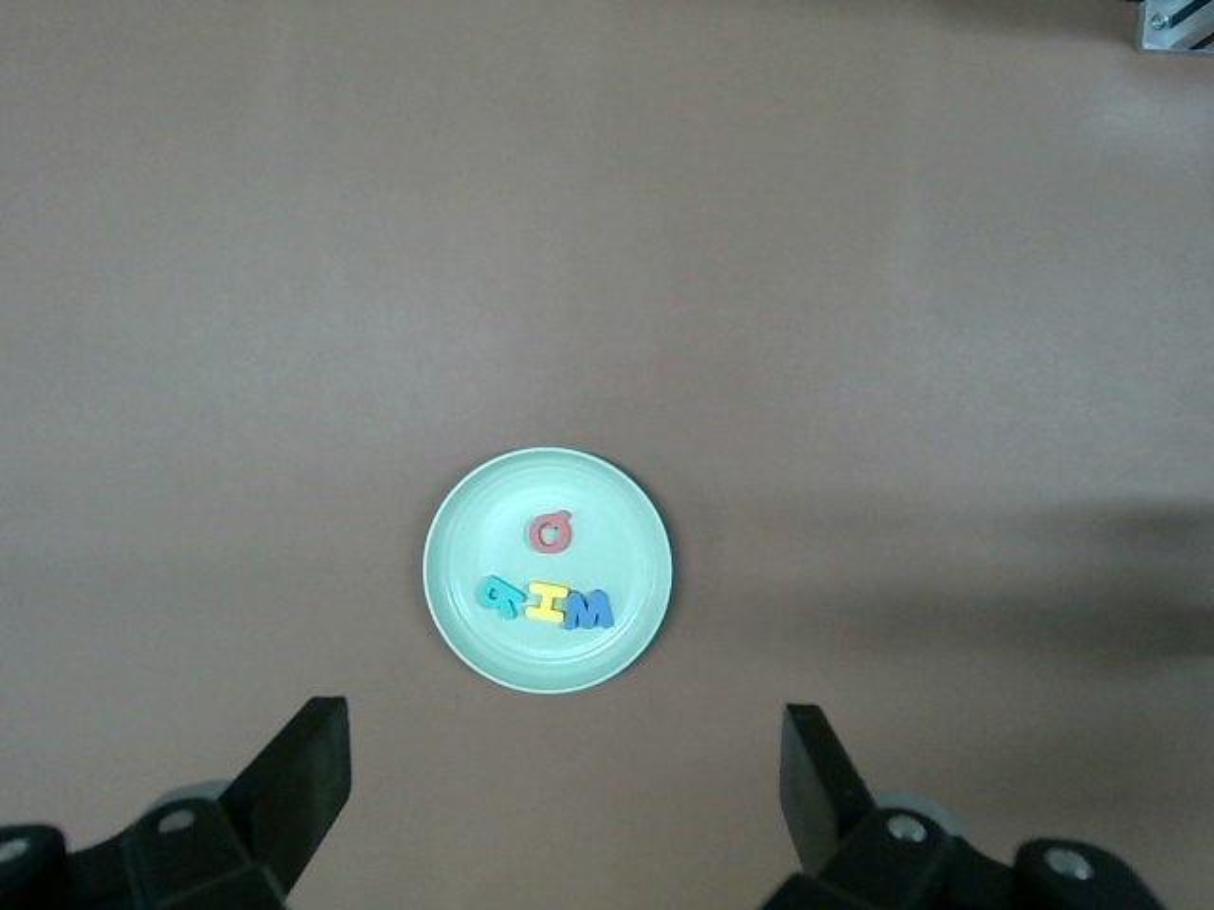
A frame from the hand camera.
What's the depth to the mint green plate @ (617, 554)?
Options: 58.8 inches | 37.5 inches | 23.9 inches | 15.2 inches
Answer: 23.9 inches
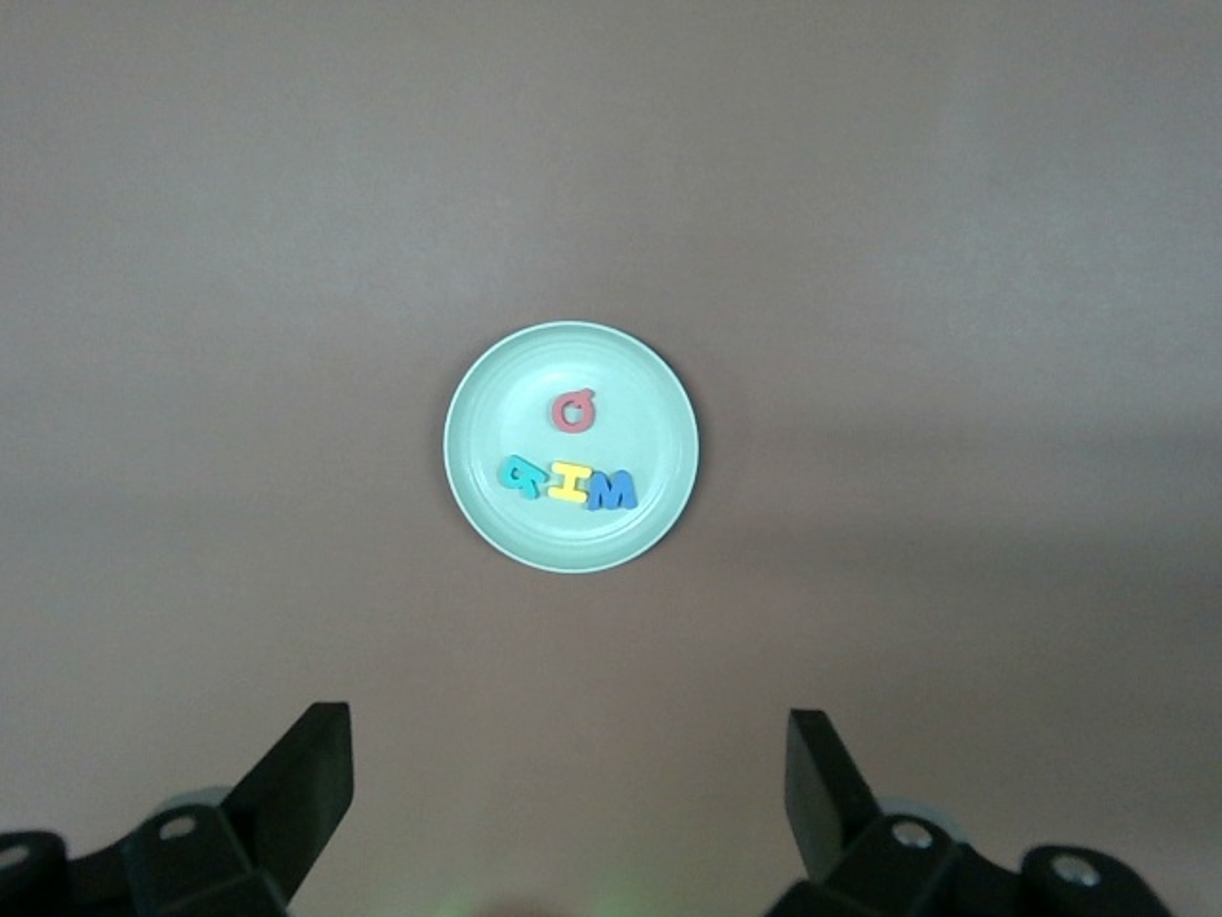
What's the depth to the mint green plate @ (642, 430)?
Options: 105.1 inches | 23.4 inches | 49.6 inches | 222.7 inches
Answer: 23.4 inches
